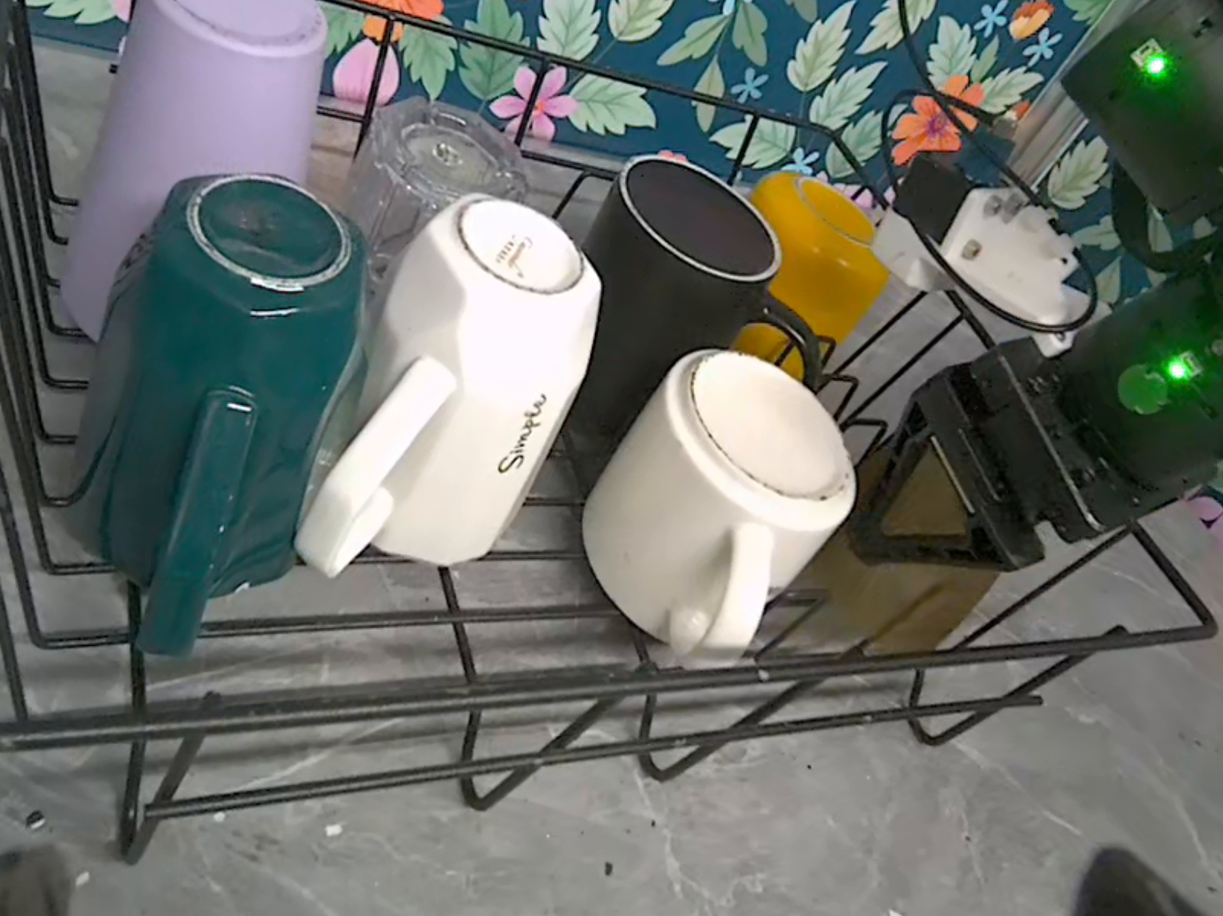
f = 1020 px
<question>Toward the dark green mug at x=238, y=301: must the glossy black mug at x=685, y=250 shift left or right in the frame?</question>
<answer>Left</answer>
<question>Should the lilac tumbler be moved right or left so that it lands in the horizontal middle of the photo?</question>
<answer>Right</answer>
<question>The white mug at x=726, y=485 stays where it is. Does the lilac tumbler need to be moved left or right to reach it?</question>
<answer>Right</answer>
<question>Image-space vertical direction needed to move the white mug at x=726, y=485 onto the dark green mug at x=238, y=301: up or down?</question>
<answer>Up</answer>
